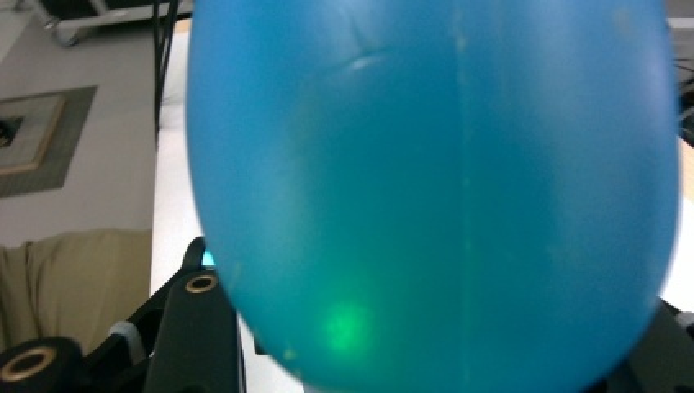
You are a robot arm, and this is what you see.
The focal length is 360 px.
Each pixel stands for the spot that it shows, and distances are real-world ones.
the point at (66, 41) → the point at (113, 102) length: 769 millimetres.
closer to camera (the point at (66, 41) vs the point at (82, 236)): The point at (82, 236).
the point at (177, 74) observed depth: 496 millimetres.
